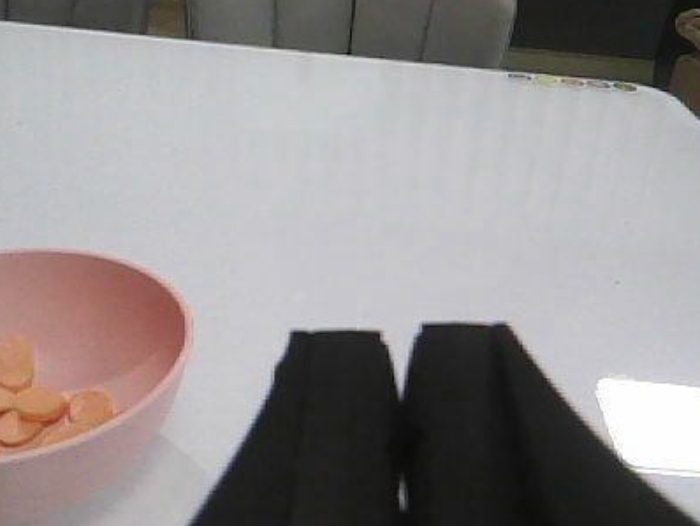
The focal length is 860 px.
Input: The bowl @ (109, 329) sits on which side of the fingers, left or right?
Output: left
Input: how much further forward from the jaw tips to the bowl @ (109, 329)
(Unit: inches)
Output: about 9.5 inches
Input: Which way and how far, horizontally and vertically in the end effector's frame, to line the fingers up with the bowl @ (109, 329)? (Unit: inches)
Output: 5.0 inches left / 5.5 inches down
